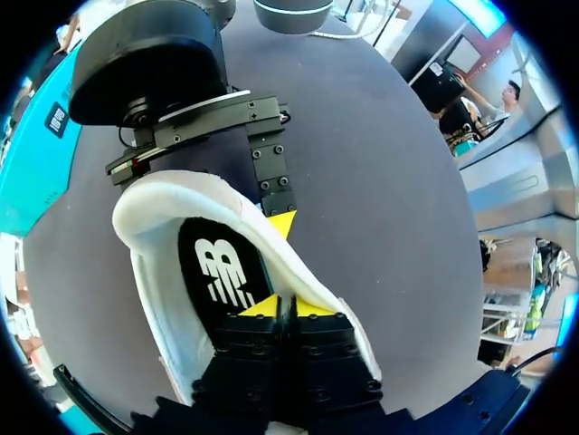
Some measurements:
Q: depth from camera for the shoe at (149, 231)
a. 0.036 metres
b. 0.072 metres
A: b
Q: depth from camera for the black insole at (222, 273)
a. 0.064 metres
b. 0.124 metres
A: b
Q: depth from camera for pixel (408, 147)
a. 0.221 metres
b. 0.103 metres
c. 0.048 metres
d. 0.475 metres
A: a
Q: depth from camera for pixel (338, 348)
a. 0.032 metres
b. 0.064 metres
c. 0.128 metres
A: b
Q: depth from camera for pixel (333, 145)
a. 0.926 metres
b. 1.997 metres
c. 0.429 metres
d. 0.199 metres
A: d
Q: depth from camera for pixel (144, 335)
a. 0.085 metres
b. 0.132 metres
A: b
